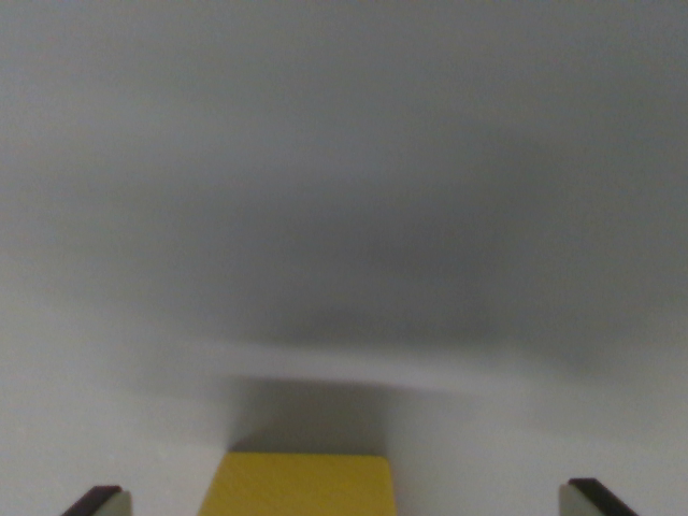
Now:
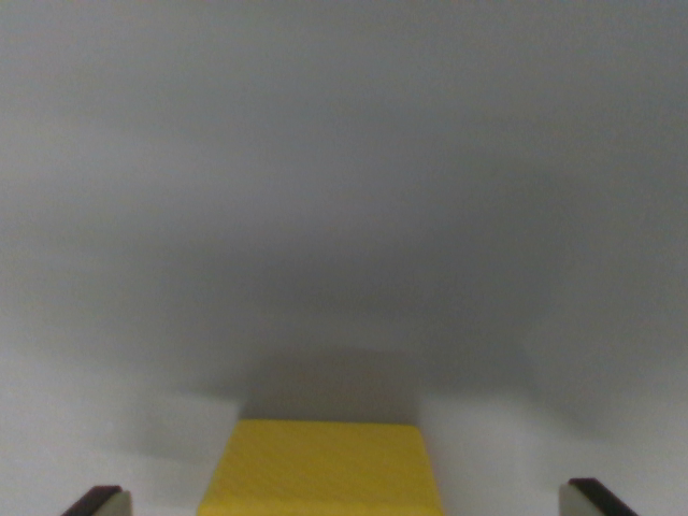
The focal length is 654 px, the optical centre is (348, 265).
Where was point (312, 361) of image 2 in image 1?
[291, 401]
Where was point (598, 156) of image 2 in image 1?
[541, 220]
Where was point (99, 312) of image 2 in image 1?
[102, 359]
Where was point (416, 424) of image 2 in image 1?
[384, 452]
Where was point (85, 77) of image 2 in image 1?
[89, 155]
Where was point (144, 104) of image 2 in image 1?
[141, 178]
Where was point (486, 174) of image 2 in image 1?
[443, 236]
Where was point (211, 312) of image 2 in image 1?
[201, 358]
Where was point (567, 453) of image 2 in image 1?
[517, 481]
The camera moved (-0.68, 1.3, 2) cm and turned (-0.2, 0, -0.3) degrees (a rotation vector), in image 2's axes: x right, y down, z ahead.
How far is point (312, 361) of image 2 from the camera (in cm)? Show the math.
Match in image 1: (291, 401)
Lens distortion: small
With the camera's turn undone = (291, 401) rotated by (0.2, 0, 0.3) degrees = (290, 398)
Parallax in y = 398 - 361 = 37 px
Pixels from centre = 398 - 265 = 133 px
Depth = (focal length * move down - pixels from centre * move ahead) / parallax = (654 * 1.3 - 133 * 2) / 37 = (850.2 - 266) / 37 = 584.2 / 37 = 15.8 cm
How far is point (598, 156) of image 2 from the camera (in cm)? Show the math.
Match in image 1: (541, 220)
Lens distortion: small
With the camera's turn undone = (541, 220) rotated by (0.2, 0, 0.3) degrees = (541, 219)
Parallax in y = 219 - 156 = 63 px
Pixels from centre = 219 - 265 = -46 px
Depth = (focal length * move down - pixels from centre * move ahead) / parallax = (654 * 1.3 - (-46) * 2) / 63 = (850.2 - (-92)) / 63 = 942.2 / 63 = 15.0 cm
